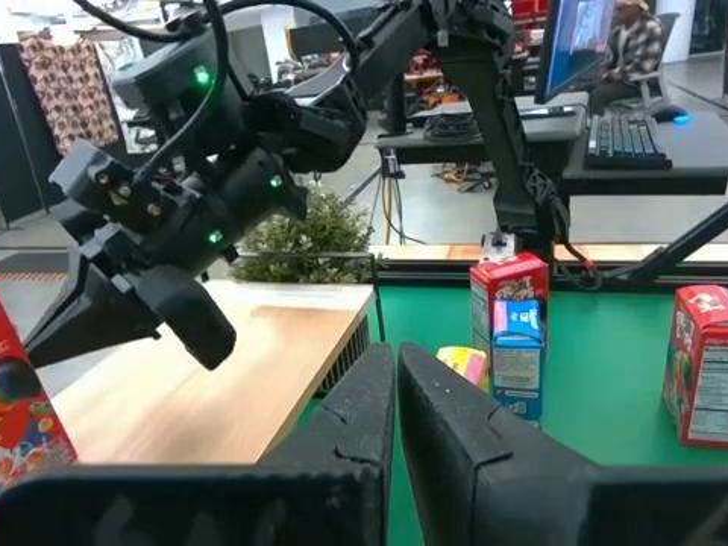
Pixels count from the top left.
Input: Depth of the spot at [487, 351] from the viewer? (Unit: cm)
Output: 55.4
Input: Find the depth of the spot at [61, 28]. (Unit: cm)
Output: 494.3
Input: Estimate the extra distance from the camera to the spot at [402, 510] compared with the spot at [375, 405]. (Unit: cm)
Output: 33.8
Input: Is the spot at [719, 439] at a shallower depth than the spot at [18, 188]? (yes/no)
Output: Yes.
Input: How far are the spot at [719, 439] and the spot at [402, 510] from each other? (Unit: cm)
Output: 28.0
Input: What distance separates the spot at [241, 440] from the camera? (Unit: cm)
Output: 30.0
